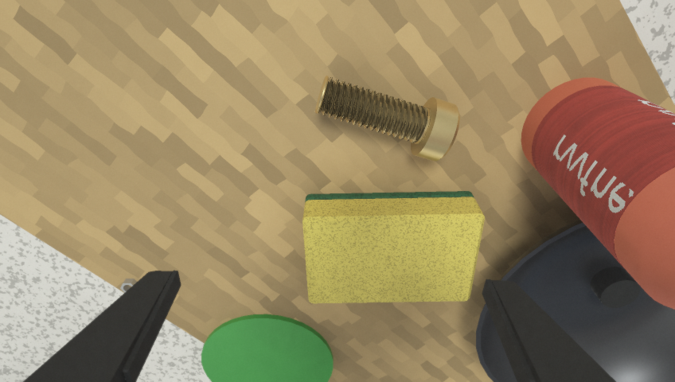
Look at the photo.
A string stretched from the spot at (604, 28) to the nut located at (126, 283) would measure 320 millimetres.
Along the camera's viewing axis, the bowl located at (579, 310) is 299 millimetres out.
The nut located at (126, 283) lies at roughly 284 millimetres from the camera.
In this photo, of the coaster located at (267, 351) and the bolt located at (394, 116), the one closer to the camera is the bolt.
As the crow flies, the bowl located at (579, 310) to the sponge located at (391, 246) is 163 millimetres.
The distance between the lens and the bottle located at (612, 172) is 161 millimetres.
